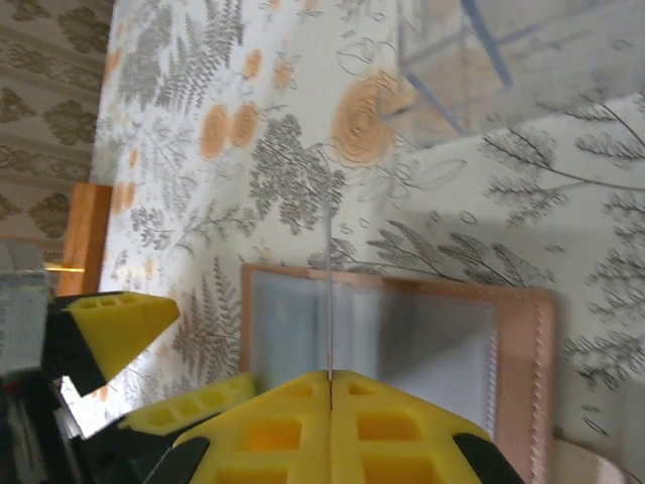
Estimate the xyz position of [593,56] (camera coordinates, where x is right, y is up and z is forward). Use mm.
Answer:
(78, 54, 113)

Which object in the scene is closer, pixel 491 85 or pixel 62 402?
pixel 491 85

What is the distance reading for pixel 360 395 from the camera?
77 millimetres

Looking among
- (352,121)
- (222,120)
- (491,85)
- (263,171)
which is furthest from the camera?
(222,120)

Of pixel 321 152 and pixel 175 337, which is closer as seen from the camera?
pixel 321 152

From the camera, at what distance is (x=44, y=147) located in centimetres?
57.4

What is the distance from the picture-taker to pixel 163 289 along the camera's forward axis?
32.0cm

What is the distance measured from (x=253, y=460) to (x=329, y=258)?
126mm

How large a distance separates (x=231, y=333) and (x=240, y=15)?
0.216 metres

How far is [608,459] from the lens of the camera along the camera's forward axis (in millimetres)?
102

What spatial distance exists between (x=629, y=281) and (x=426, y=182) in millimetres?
71

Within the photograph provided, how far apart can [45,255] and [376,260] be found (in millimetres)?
614

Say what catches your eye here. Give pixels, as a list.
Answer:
- clear rack (504, 71)

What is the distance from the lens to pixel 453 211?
141 millimetres

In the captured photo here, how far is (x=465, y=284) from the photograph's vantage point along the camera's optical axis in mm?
135

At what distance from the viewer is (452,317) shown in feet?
0.450

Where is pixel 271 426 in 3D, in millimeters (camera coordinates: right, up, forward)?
(-10, -33, 71)

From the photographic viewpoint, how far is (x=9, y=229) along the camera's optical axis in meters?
0.557
